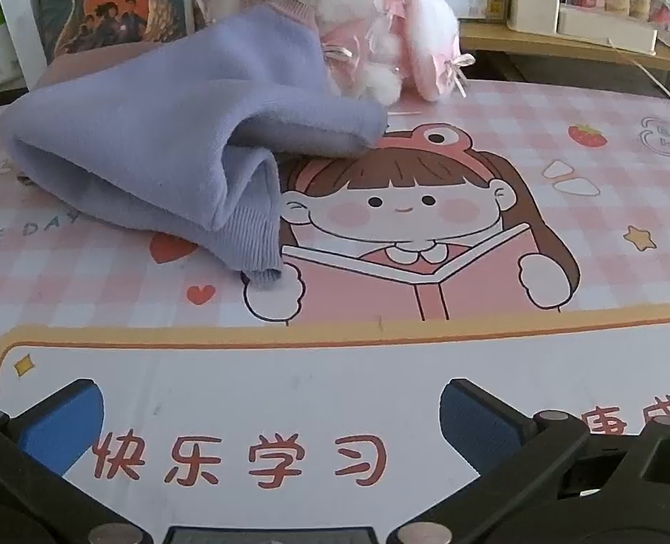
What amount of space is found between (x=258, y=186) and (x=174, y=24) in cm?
23.3

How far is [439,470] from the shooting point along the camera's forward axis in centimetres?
21.7

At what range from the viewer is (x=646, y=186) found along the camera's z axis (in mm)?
368

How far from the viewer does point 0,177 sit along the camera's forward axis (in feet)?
1.300

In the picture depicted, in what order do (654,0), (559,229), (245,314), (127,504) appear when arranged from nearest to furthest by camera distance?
(127,504), (245,314), (559,229), (654,0)

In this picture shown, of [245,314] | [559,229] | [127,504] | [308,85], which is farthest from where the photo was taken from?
[308,85]

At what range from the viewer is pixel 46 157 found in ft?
1.007

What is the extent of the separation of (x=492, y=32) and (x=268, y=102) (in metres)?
0.339

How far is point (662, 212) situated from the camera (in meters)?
0.345

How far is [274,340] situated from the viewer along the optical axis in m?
0.271

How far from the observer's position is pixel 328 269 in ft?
1.007

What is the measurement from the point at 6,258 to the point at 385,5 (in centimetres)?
35.1

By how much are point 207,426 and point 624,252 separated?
0.279m

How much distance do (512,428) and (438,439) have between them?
14.1 centimetres

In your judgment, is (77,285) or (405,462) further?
(77,285)

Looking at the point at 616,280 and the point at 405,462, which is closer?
the point at 405,462

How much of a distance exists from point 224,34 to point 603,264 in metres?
0.319

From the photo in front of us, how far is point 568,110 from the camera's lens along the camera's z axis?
45.4cm

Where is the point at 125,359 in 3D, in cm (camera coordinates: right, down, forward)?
(-11.0, 4.7, 25.9)

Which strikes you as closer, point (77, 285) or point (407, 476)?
point (407, 476)

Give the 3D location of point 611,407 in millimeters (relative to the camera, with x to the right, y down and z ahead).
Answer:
(141, 68, 233)

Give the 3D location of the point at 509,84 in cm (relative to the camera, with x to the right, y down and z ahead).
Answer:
(18.2, -18.8, 49.3)

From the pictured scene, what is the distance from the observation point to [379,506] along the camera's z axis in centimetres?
20.6
